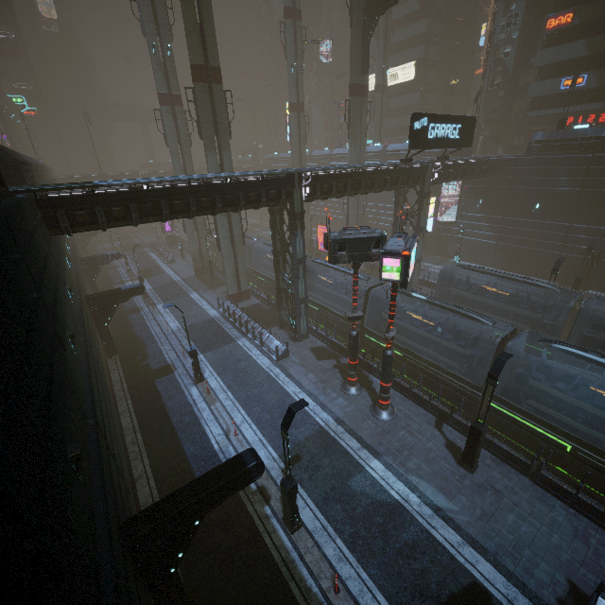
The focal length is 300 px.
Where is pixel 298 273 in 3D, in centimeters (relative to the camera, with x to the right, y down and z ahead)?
(-30, -200, 2100)

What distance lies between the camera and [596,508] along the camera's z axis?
36.2 ft

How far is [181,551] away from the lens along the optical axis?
826 centimetres

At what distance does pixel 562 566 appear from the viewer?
10.1 m

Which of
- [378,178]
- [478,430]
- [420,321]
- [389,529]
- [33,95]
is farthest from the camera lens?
[33,95]

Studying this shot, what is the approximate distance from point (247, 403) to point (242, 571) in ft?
26.4

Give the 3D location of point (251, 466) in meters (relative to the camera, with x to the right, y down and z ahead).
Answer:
(-1.42, 4.62, 8.52)

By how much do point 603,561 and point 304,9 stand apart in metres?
87.5

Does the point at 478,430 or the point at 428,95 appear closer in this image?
the point at 478,430

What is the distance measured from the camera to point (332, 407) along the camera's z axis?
17.0 meters

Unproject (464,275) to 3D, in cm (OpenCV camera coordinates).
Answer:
(1832, -304, 3419)

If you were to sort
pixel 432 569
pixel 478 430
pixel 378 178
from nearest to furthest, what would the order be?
1. pixel 432 569
2. pixel 478 430
3. pixel 378 178

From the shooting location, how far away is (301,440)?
1506 centimetres

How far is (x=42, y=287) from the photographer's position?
7.80 m

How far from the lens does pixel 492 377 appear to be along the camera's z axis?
448 inches

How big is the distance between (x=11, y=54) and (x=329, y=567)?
323ft

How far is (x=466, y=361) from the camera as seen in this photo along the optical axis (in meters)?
16.3

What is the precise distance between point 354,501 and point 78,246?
46601mm

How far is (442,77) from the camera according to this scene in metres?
50.3

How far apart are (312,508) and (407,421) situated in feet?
21.9

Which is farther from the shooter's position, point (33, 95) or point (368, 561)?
point (33, 95)

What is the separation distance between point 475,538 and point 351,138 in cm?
3304

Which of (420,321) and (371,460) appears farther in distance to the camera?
(420,321)
